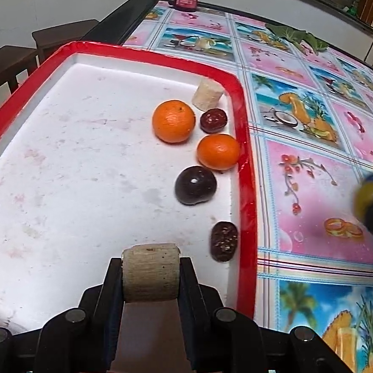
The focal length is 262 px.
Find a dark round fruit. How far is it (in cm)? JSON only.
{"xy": [195, 184], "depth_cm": 17.5}
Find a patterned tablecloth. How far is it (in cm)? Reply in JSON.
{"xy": [310, 174], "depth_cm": 22.8}
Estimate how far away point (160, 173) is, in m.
0.202
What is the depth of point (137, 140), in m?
0.219
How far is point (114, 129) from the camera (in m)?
0.224
